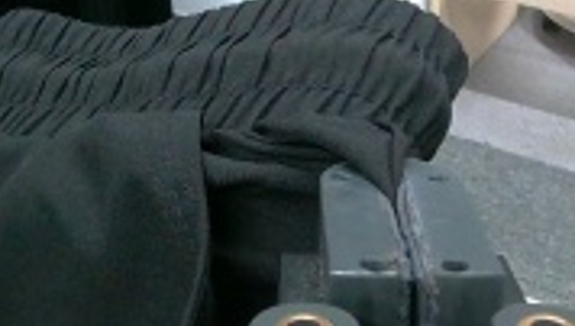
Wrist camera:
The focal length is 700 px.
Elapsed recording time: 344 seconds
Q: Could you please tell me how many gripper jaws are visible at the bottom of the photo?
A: There are two gripper jaws visible.
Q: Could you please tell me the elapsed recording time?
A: The elapsed recording time is 344 seconds.
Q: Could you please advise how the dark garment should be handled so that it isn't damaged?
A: Grip gently and avoid snagging
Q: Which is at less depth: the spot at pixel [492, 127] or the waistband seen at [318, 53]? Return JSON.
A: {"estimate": "waistband seen at [318, 53]"}
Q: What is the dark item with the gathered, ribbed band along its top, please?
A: It is a piece of clothing with an elasticated waistband.
